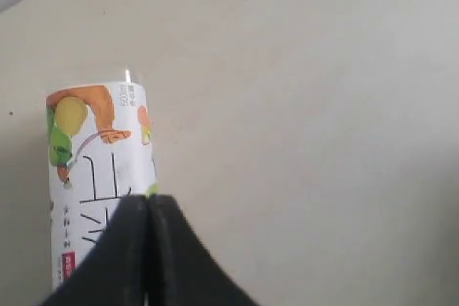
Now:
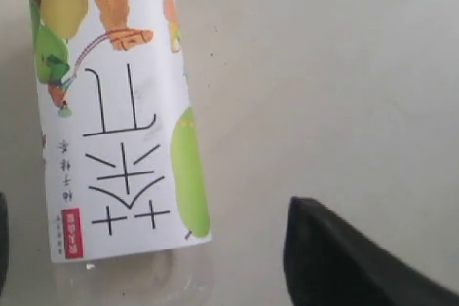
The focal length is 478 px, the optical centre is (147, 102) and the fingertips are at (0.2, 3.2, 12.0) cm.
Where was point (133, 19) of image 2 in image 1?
[117, 122]
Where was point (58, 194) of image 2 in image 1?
[61, 243]
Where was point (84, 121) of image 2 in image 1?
[81, 192]
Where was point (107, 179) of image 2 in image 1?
[95, 232]
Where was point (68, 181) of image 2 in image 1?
[68, 234]
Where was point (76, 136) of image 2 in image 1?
[75, 202]
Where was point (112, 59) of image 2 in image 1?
[102, 150]
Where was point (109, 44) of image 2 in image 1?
[100, 139]
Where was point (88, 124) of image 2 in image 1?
[83, 194]
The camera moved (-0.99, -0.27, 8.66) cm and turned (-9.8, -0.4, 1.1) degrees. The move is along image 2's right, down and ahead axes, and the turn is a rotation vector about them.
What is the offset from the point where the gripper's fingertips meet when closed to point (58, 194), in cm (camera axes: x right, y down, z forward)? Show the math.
Same point in image 1: (61, 243)
Lens distortion: small
With the camera's turn undone = (61, 243) rotated by (9.8, 0.4, -1.1) degrees = (69, 159)
Shift in y = 159 - 194 = -35 px
Pixels from centre = 159 - 102 = 57 px
Depth = (focal length * move down - pixels from centre * move ahead) / shift = (478 * (-0.27) - 57 * 8.66) / (-35) = (-129.06 - 493.62) / (-35) = -622.68 / (-35) = 17.8 cm
Right of the camera = (x - centre x) * depth / focal length = (58 - 147) * 17.8 / 478 = -3.3 cm
Down from the camera = (y - centre y) * depth / focal length = (194 - 102) * 17.8 / 478 = 3.4 cm
From the fingertips = (right, down, depth) - fingertips = (-3.3, 3.4, 17.8) - (0.2, 3.2, 12.0) = (-3.5, 0.2, 5.8) cm
Is that point where the fingertips would close? no
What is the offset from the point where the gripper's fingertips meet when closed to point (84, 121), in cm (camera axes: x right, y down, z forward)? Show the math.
Same point in image 1: (81, 192)
Lens distortion: small
With the camera's turn undone = (81, 192) rotated by (9.8, 0.4, -1.1) degrees = (86, 110)
Shift in y = 110 - 121 = -11 px
Pixels from centre = 110 - 102 = 8 px
Depth = (focal length * move down - pixels from centre * move ahead) / shift = (478 * (-0.27) - 8 * 8.66) / (-11) = (-129.06 - 69.28) / (-11) = -198.34 / (-11) = 18.0 cm
Right of the camera = (x - centre x) * depth / focal length = (84 - 147) * 18.0 / 478 = -2.4 cm
Down from the camera = (y - centre y) * depth / focal length = (121 - 102) * 18.0 / 478 = 0.7 cm
From the fingertips = (right, down, depth) - fingertips = (-2.4, 0.7, 18.0) - (0.2, 3.2, 12.0) = (-2.6, -2.5, 6.0) cm
Is that point where the fingertips would close? no
